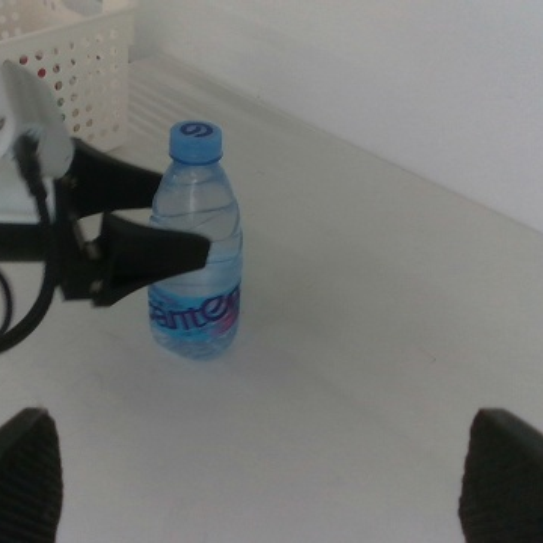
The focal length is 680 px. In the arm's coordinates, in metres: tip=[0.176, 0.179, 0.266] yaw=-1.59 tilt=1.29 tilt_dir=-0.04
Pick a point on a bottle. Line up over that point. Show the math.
Bottle: pixel (222, 228)
Going straight down, the gripper lands: below the image
Gap right in the image ≈ -0.005 m
Gap up in the image ≈ 0.273 m
Image right, in the arm's axes = (cos(yaw), sin(yaw)) = (cos(-1.59), sin(-1.59)) = (-0.019, -1.000)
Image up, in the arm's axes = (-sin(yaw), cos(yaw)) = (1.000, -0.019)
Move = gap right * image right + gap up * image up = -0.005 * (-0.019, -1.000) + 0.273 * (1.000, -0.019) = (0.273, 0.000) m
Target = tip + move = (0.176, 0.179) + (0.273, 0.000) = (0.449, 0.179) m
Length of the move = sqrt(0.273^2 + 0.000^2) = 0.273 m
Already lined up (within 0.02 m)? 0.273 >= 0.02, so no
